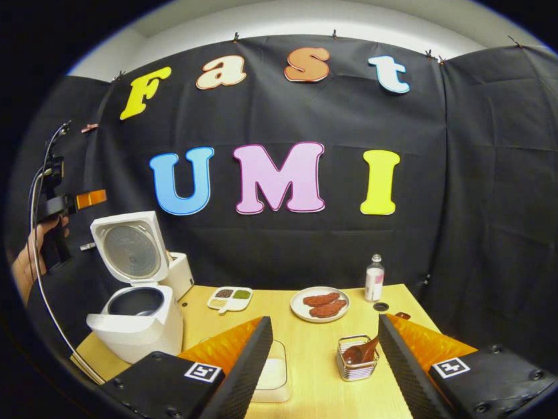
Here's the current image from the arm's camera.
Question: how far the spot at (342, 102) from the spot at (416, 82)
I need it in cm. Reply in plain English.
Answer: A straight line from the spot at (342, 102) to the spot at (416, 82) would be 47.2 centimetres long.

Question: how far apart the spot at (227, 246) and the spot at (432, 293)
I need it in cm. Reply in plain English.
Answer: Taking depth into account, the spot at (227, 246) and the spot at (432, 293) are 105.4 centimetres apart.

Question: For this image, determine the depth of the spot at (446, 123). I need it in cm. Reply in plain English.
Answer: The distance from the camera to the spot at (446, 123) comes out to 76.4 centimetres.

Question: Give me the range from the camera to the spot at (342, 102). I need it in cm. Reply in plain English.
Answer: The spot at (342, 102) sits 78.2 centimetres from the camera.

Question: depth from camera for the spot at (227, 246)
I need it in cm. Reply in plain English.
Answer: From the lens, the spot at (227, 246) is about 91.3 centimetres away.

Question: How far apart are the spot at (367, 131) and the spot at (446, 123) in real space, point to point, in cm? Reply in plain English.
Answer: A straight line from the spot at (367, 131) to the spot at (446, 123) would be 49.0 centimetres long.

